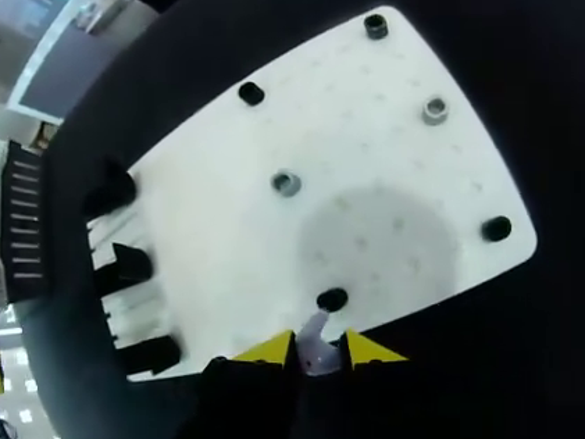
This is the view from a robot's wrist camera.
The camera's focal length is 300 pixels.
* **point [264, 238] camera range:** 151 mm
* **point [110, 236] camera range:** 211 mm
* **point [325, 24] camera range:** 156 mm
